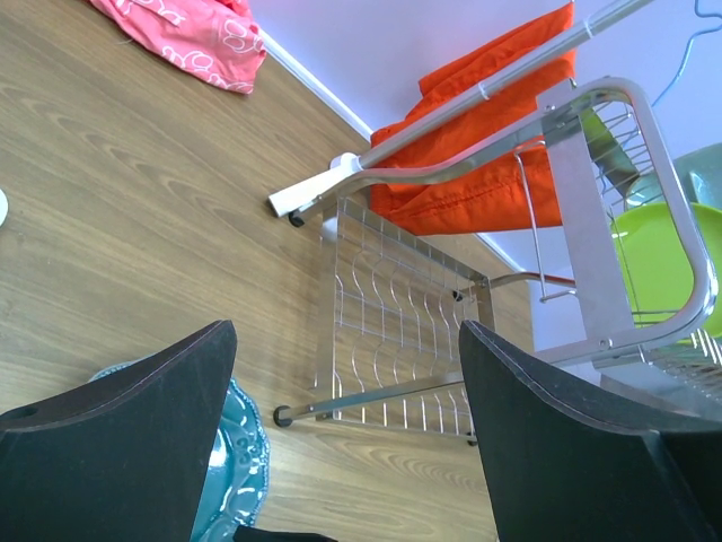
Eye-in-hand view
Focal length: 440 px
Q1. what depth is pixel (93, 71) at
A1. Looks like 46.4 centimetres.

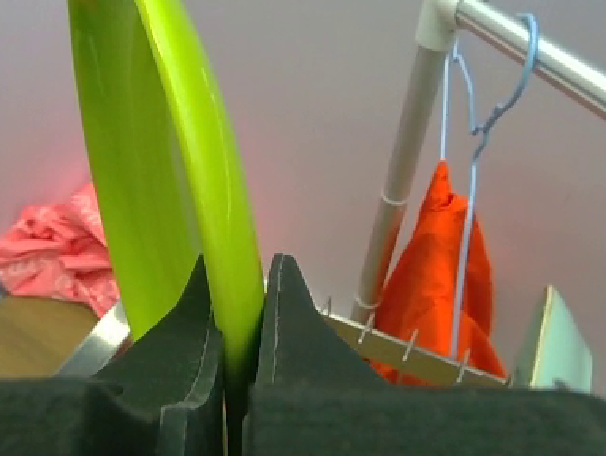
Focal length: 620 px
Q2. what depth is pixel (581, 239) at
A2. Looks like 61.5 centimetres.

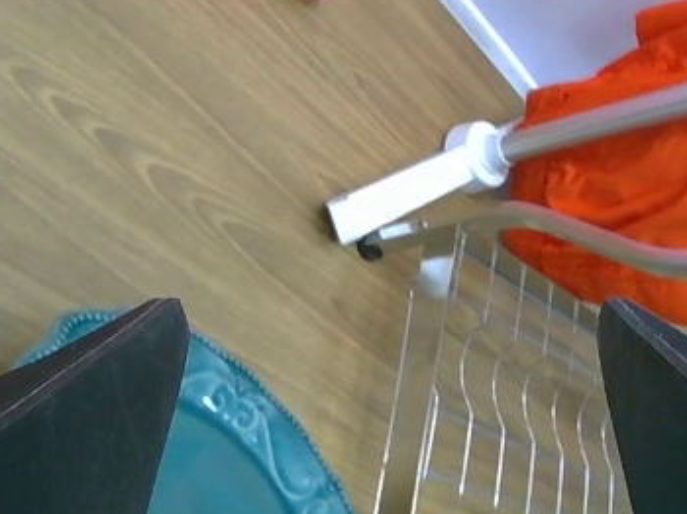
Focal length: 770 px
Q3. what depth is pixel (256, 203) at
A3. Looks like 50.1 centimetres.

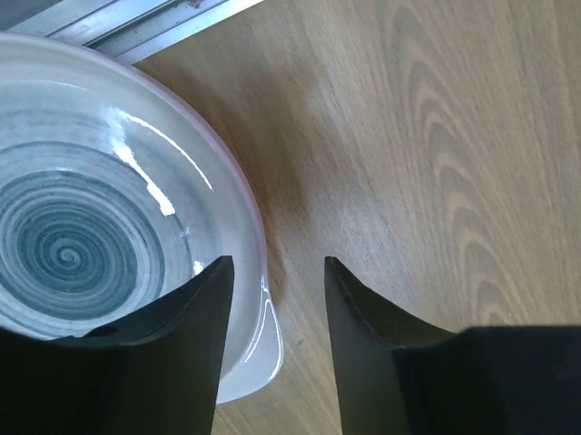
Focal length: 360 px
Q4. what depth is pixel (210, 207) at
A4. Looks like 15.7 centimetres.

